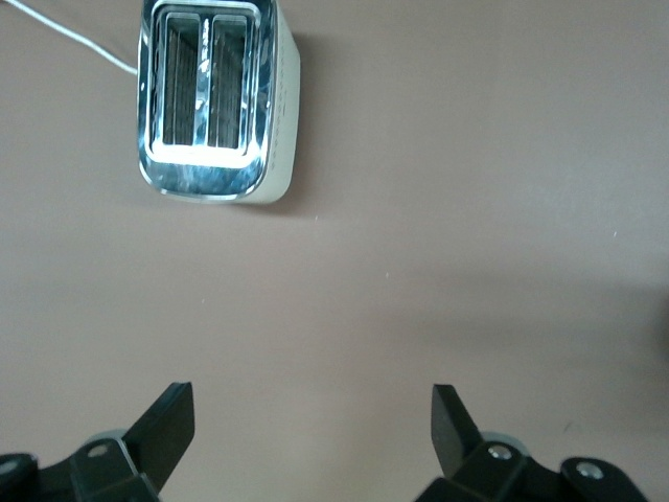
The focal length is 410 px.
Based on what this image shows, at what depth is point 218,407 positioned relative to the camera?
672mm

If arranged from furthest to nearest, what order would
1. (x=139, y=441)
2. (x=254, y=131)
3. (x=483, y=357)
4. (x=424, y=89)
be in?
(x=483, y=357) > (x=424, y=89) > (x=254, y=131) > (x=139, y=441)

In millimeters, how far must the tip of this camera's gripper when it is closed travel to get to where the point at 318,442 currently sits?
561

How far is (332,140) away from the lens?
61.0 cm

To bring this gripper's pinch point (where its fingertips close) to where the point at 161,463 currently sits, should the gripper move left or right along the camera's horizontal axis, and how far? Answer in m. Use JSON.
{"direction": "left", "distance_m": 0.046}

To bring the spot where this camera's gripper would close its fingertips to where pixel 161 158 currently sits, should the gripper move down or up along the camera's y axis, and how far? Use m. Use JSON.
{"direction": "up", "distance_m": 0.172}

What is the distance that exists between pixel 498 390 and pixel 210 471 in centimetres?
49.8

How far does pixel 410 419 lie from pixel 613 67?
60.6 cm

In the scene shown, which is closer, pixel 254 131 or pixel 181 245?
pixel 254 131

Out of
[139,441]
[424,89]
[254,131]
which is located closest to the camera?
[139,441]

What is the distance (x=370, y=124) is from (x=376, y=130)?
0.012 m

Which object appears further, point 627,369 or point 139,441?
point 627,369

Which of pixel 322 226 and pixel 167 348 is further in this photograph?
pixel 167 348

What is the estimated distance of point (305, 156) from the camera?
61.5cm

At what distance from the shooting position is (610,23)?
567 mm

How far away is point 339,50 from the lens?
0.595 m

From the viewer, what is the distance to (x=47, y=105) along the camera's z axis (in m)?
0.634

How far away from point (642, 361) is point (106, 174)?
0.886m

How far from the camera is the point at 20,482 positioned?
0.334 ft

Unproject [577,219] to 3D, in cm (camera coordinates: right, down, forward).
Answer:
(35.7, -5.4, 59.9)

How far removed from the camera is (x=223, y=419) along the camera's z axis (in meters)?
0.674

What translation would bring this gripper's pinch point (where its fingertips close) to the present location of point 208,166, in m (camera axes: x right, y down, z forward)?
(-0.134, -0.161, 0.288)

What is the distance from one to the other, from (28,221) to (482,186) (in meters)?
0.726

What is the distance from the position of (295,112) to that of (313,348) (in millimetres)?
360

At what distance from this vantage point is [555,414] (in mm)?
635

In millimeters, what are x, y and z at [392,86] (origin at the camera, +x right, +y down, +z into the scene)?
(81, -250, 596)

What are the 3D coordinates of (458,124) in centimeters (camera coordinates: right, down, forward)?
(17.8, -19.2, 59.6)
